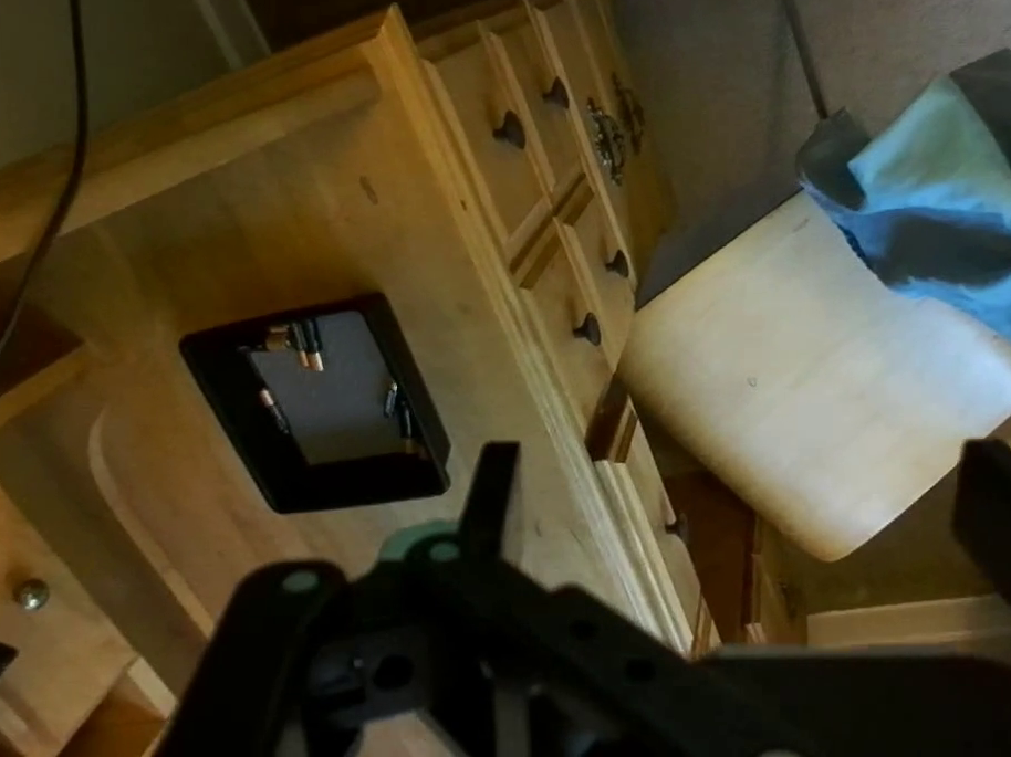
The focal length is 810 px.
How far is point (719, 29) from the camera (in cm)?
117.0
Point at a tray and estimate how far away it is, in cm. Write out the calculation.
Pixel: (320, 491)
Edge pixels: (293, 309), (341, 508)
Size in pixels = sqrt((341 - 293)^2 + (508 - 309)^2) = 205 px
True size: about 17.1 cm
Depth = focal length * true size / size in pixels = 810 * 17.1 / 205 = 67.6 cm
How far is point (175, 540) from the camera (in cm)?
84.1
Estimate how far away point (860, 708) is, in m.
0.087
